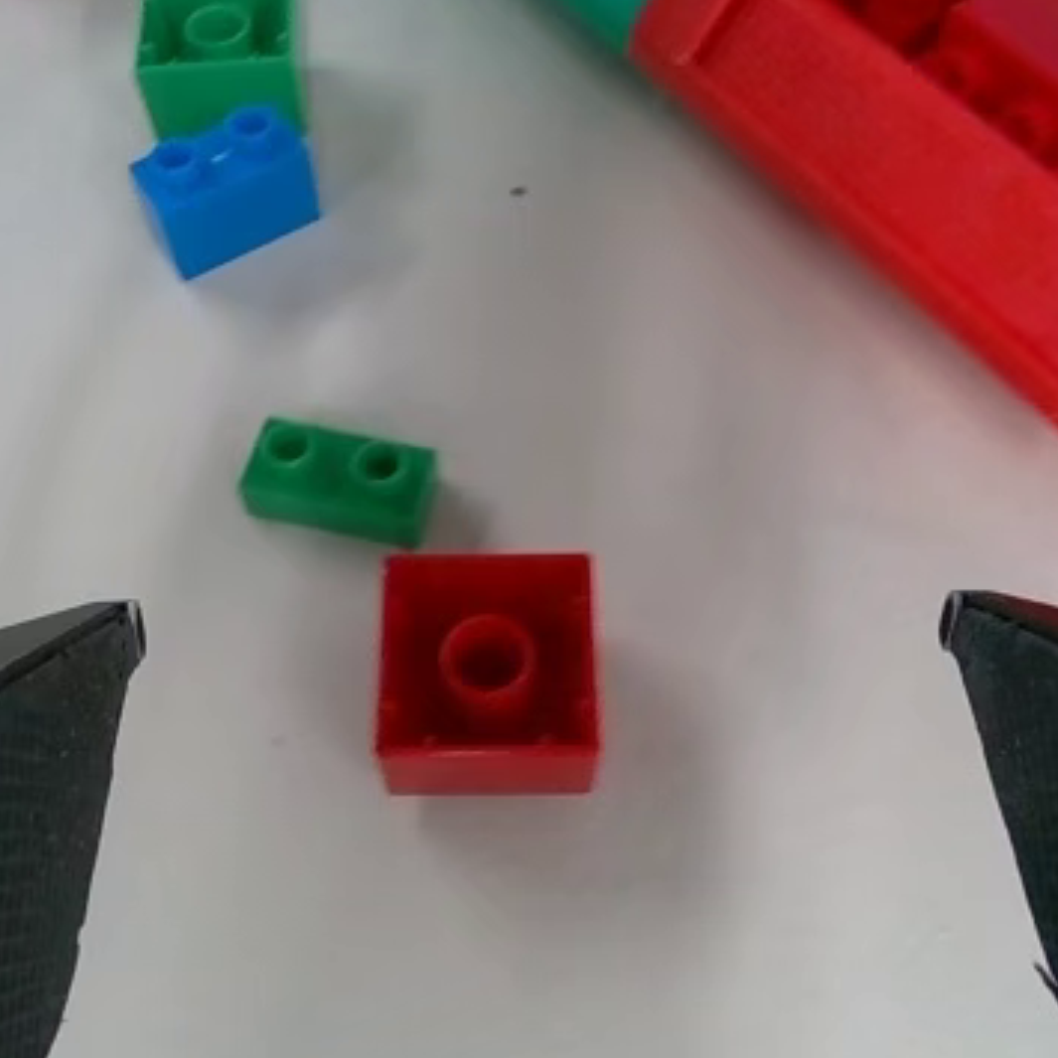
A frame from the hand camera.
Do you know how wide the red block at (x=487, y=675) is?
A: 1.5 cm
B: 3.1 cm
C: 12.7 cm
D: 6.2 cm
B
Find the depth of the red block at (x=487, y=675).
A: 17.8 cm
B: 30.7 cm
A
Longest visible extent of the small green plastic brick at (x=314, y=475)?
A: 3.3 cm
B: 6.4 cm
A
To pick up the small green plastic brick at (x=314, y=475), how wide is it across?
1.7 cm
